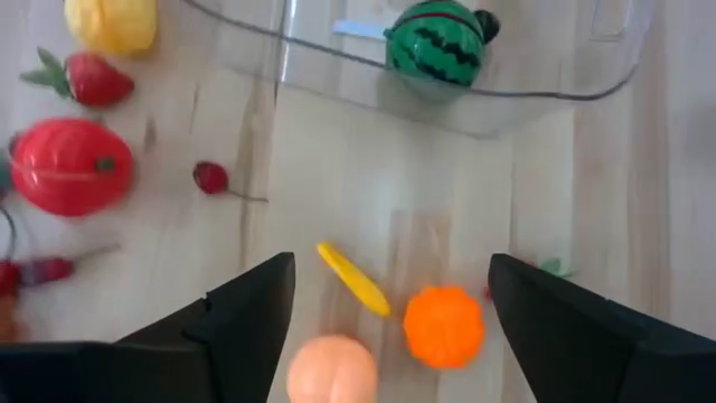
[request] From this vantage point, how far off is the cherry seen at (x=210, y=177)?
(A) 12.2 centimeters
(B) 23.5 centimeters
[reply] (B)
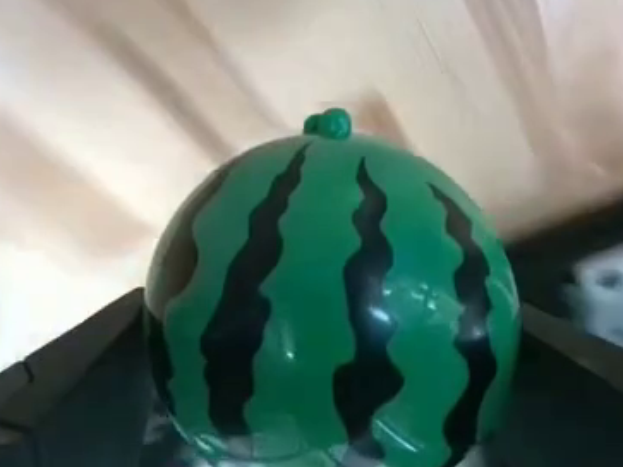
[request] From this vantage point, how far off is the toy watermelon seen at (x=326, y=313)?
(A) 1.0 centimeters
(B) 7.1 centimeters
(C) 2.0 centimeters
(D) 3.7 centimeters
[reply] (B)
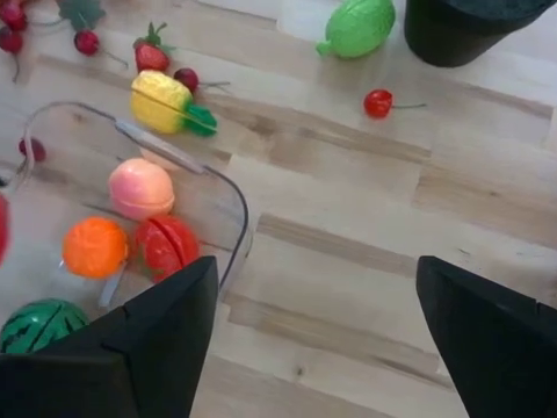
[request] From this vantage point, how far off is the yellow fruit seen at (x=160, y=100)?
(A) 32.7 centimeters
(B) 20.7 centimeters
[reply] (A)
